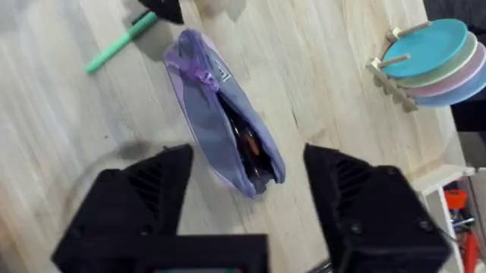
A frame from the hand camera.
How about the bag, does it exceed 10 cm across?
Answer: no
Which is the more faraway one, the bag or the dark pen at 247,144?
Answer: the dark pen
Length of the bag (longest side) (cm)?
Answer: 22.4 cm
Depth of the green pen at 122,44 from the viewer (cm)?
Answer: 35.4 cm
